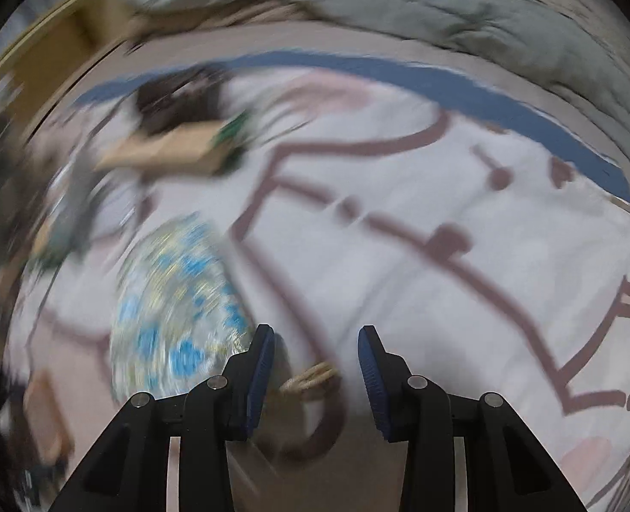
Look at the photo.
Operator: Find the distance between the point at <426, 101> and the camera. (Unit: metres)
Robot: 0.15 m
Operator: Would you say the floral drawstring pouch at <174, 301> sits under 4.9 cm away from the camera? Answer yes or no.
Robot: no
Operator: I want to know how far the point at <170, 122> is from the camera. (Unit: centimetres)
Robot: 15 cm
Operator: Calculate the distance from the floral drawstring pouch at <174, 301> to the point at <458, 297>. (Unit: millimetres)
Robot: 142 mm
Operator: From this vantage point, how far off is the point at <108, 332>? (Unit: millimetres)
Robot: 131 mm
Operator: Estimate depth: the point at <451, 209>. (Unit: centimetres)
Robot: 13 cm
